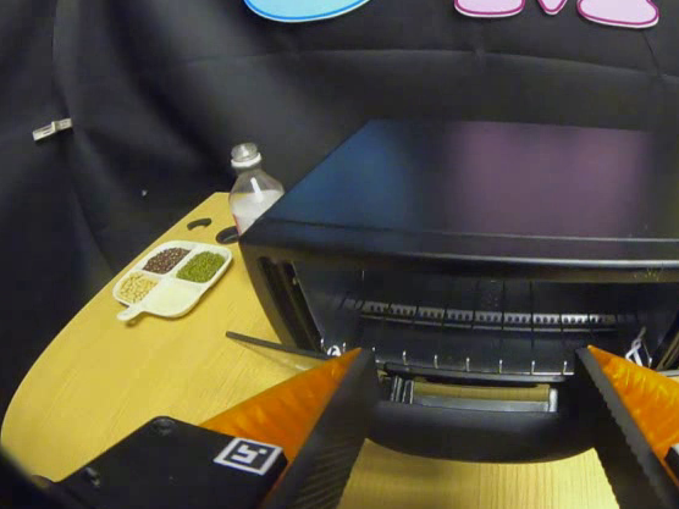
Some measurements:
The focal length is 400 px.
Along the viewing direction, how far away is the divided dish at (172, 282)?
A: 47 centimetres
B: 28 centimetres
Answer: A
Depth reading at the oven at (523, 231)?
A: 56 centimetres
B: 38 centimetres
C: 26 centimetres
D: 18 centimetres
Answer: D
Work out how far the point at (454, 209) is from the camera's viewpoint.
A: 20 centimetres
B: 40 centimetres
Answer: A
